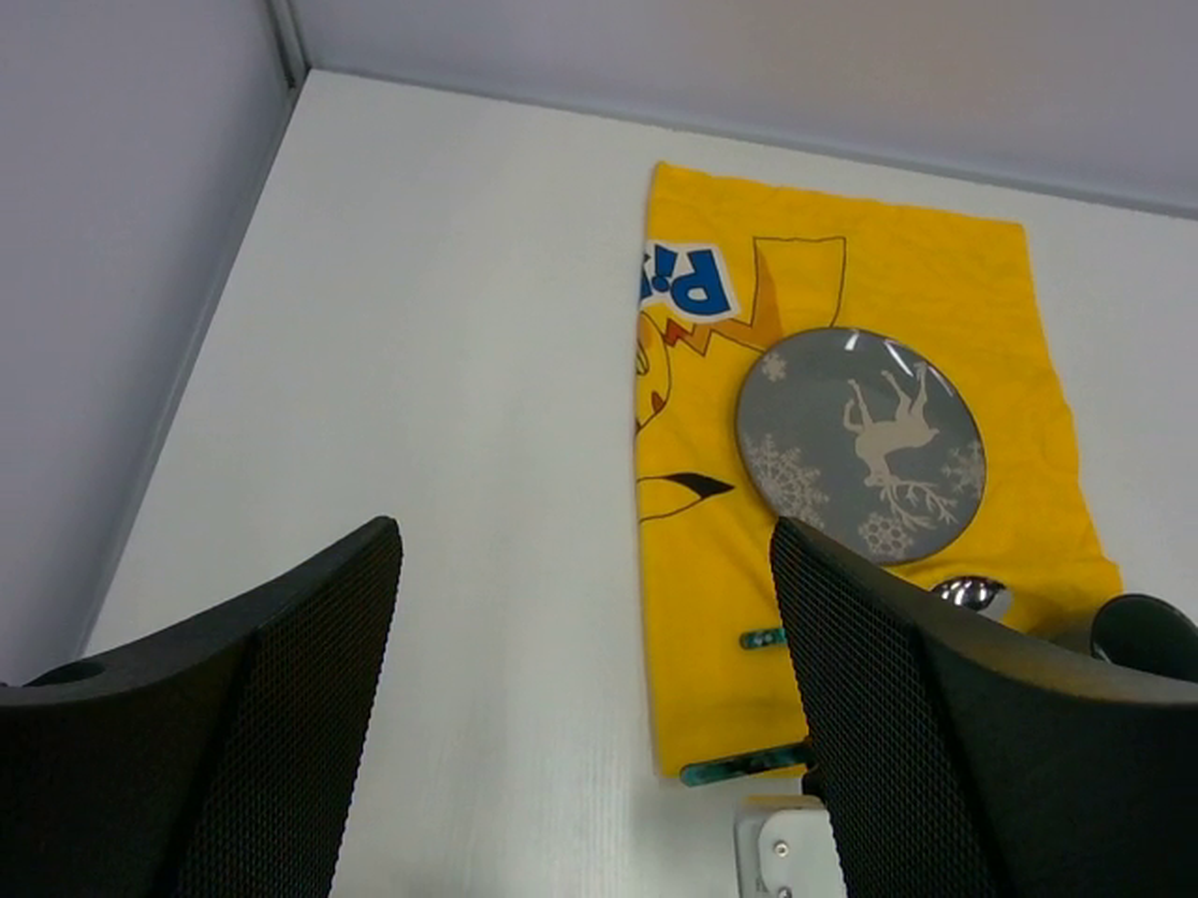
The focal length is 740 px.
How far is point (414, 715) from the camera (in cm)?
48.7
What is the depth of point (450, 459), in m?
0.566
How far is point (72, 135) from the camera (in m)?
0.446
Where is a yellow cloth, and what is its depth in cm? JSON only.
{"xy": [929, 279], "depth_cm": 69.6}
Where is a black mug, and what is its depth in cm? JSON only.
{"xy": [1137, 631], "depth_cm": 50.5}
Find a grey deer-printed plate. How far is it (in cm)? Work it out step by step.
Position in the image: (858, 438)
Edges: (745, 383), (979, 497)
Span in pixels = sqrt((979 - 745)^2 + (497 - 383)^2) = 260 px
True span: about 20.8 cm
Distance from the camera = focal length * true span / span in pixels = 740 * 20.8 / 260 = 59.2 cm
